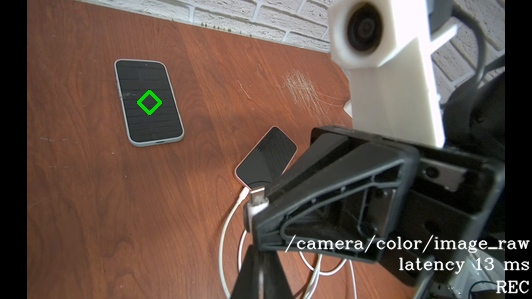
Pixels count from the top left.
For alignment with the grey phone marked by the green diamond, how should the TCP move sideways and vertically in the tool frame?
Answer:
Approximately 18.2cm to the left and 3.4cm up.
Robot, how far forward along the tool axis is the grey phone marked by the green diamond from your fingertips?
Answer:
Approximately 21.1cm.
